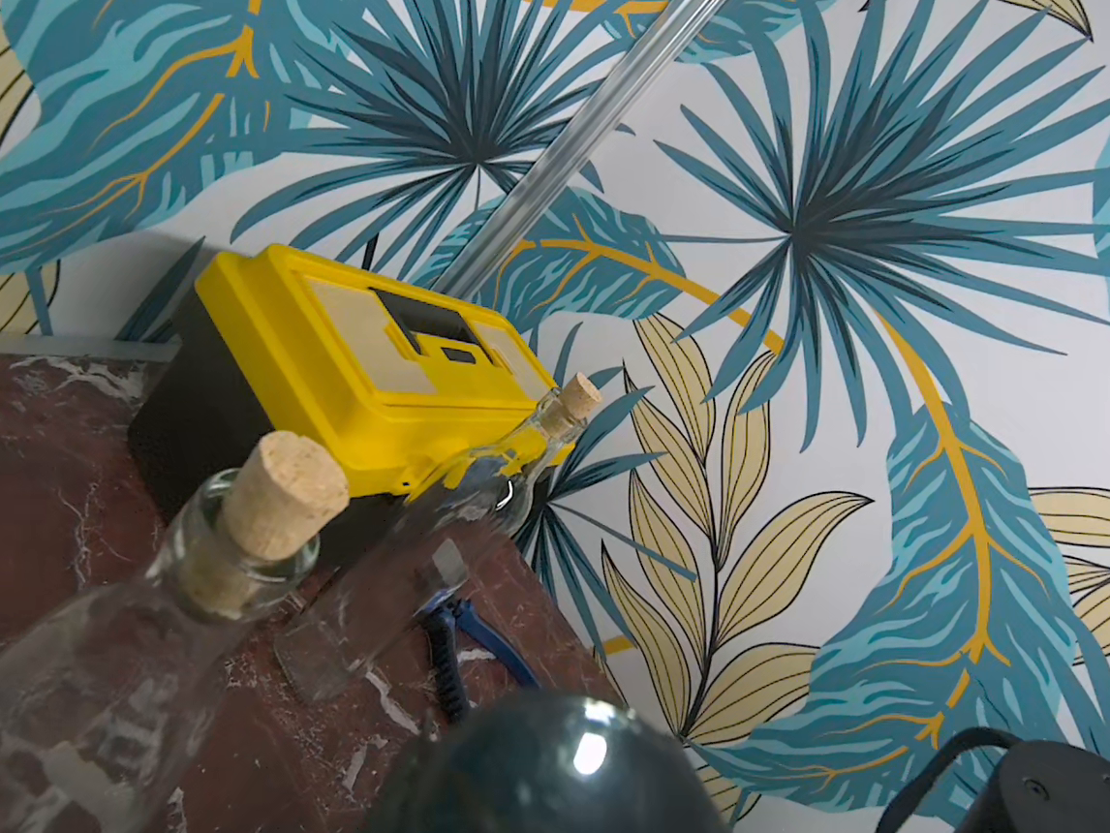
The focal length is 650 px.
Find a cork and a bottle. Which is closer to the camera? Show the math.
Cork: at (285, 496), depth ≈ 13.6 cm
Bottle: at (473, 500), depth ≈ 38.5 cm
Comparison: 13.6 < 38.5
Answer: cork
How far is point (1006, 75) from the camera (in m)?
0.622
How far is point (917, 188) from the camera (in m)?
0.652
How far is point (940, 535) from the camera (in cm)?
64.3
